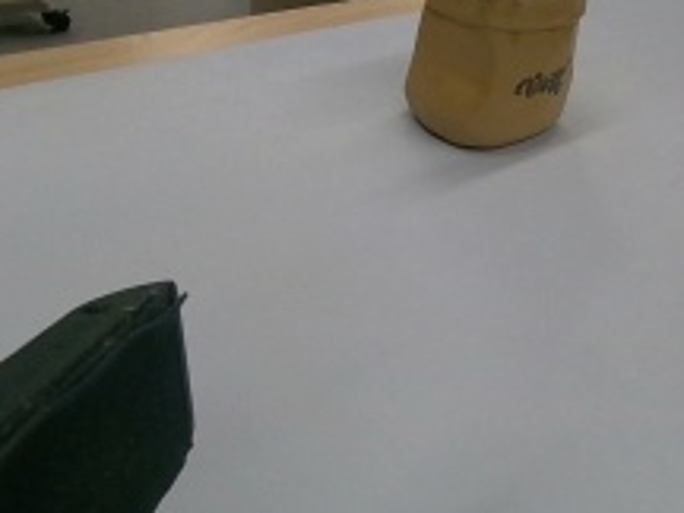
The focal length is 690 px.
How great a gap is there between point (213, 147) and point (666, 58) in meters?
0.317

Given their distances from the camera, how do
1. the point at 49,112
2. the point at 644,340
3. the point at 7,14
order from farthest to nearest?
the point at 7,14 → the point at 49,112 → the point at 644,340

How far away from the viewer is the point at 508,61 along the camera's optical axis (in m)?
0.305

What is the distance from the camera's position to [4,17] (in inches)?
75.41

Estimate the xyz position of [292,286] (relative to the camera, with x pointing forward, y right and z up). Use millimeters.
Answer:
(251, -16, -11)

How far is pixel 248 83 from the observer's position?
388 mm

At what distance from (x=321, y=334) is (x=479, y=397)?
57 millimetres

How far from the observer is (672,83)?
41.1 cm

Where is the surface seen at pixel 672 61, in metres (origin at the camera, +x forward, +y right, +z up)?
(0.441, 0.225, 0.133)

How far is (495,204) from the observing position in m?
0.296

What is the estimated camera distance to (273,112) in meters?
0.361

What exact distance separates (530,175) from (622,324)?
0.104 meters

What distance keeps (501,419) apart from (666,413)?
0.174 feet

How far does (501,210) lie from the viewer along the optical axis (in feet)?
0.958

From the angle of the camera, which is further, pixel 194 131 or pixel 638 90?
pixel 638 90

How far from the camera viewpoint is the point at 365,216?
287 mm

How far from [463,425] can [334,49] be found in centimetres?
29.6

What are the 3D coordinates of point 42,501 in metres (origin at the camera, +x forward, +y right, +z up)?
(0.065, -0.026, -0.022)

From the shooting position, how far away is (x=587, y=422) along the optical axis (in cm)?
20.0

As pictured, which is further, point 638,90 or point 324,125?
point 638,90

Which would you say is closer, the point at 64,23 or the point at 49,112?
the point at 49,112

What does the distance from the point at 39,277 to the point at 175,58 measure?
7.85 inches

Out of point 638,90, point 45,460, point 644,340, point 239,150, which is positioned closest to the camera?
point 45,460
